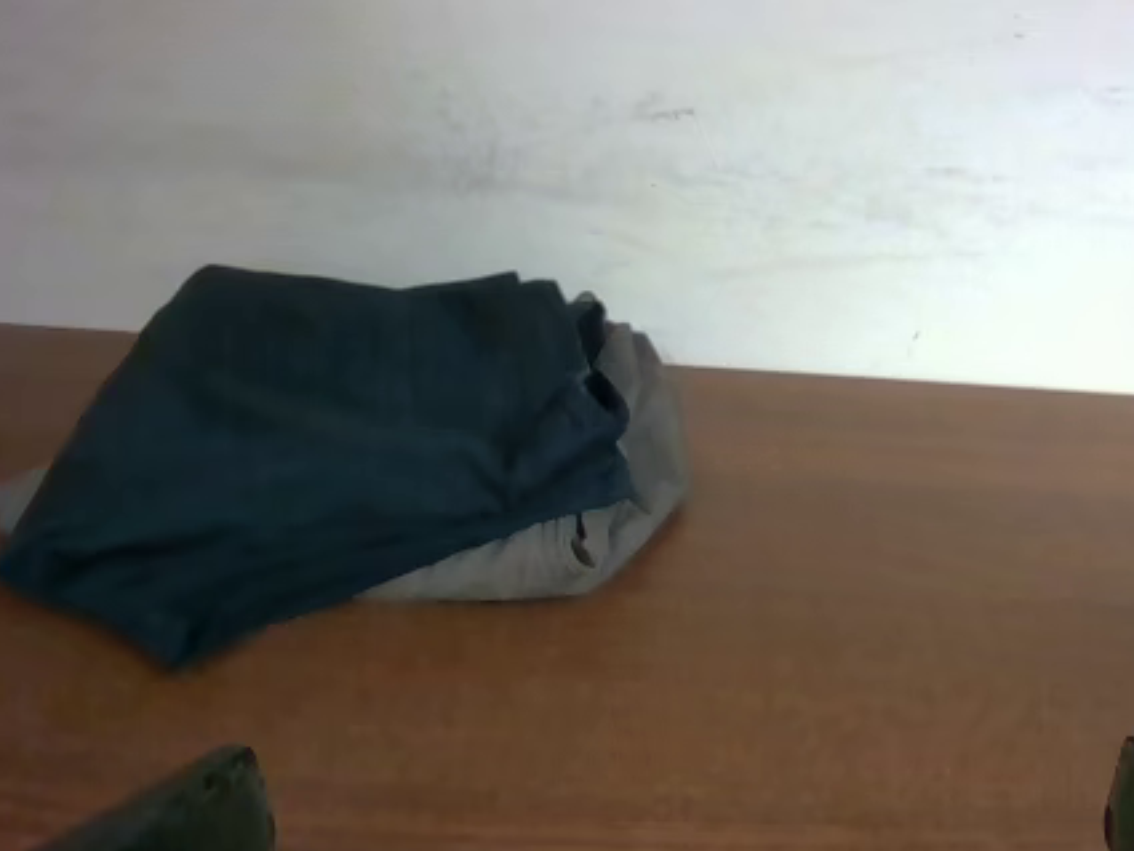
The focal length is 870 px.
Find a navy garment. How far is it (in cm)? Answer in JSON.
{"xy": [340, 428], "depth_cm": 39.9}
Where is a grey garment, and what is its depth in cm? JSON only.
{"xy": [567, 556], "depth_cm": 36.9}
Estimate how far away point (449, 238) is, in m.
0.58
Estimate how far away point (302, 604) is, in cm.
36.4
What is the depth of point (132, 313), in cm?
61.2
